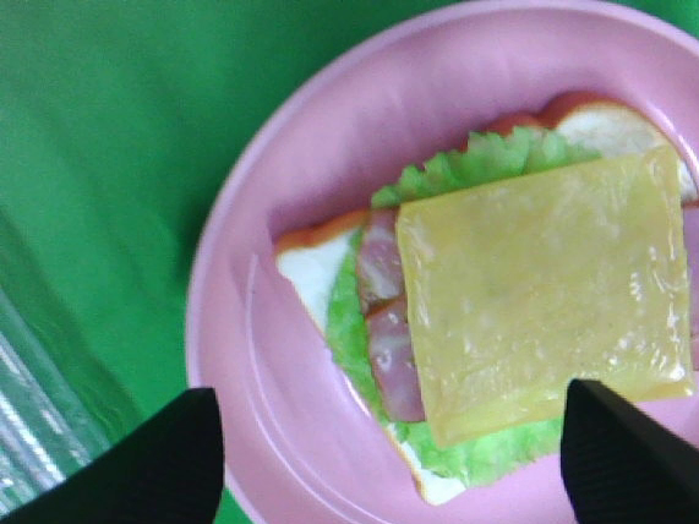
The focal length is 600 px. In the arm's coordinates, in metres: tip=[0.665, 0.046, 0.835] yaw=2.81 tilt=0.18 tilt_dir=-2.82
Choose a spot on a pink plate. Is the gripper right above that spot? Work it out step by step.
Pink plate: at (316, 476)
Going straight down, the gripper lands at: (353, 311)
Gap right in the picture ≈ -0.011 m
Gap up in the picture ≈ -0.069 m
Picture right, in the arm's axes = (cos(yaw), sin(yaw)) = (cos(2.81), sin(2.81)) = (-0.946, 0.326)
Picture up, in the arm's axes = (-sin(yaw), cos(yaw)) = (-0.326, -0.946)
Move = gap right × picture right + gap up × picture up = -0.011 × (-0.946, 0.326) + (-0.069) × (-0.326, -0.946) = (0.033, 0.062) m
Target = tip + move = (0.665, 0.046) + (0.033, 0.062) = (0.698, 0.108) m
Distance to move = √(0.033² + 0.062²) = 0.070 m
Lined up (within 0.02 m)? 0.070 ≥ 0.02, so no
